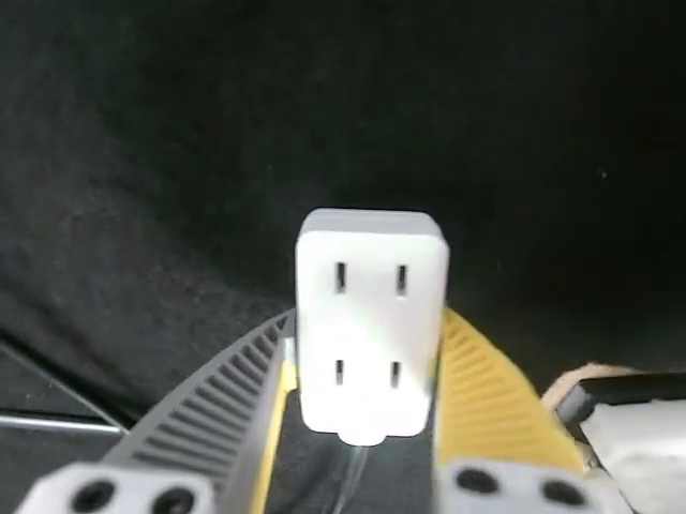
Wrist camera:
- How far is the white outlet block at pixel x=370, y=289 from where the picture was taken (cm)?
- 10.4 centimetres
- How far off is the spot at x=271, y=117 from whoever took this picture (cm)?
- 11.5 centimetres
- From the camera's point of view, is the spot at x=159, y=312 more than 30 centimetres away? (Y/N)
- N
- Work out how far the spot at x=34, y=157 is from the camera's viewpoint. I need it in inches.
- 4.7 inches
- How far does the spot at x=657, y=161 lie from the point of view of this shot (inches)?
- 4.6 inches
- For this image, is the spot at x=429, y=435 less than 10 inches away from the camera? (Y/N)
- Y
